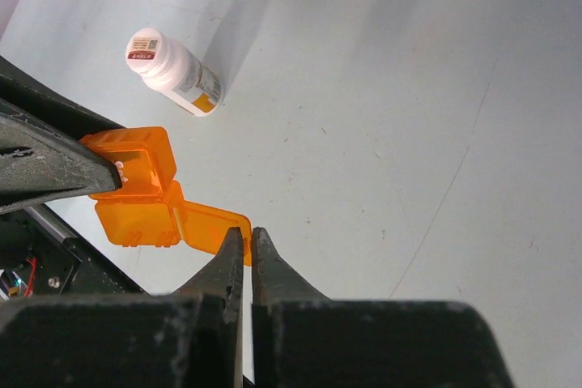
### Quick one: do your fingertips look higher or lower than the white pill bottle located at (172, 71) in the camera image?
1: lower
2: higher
1

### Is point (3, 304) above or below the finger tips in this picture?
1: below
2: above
1

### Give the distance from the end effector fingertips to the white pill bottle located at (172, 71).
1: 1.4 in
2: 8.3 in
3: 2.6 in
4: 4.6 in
2

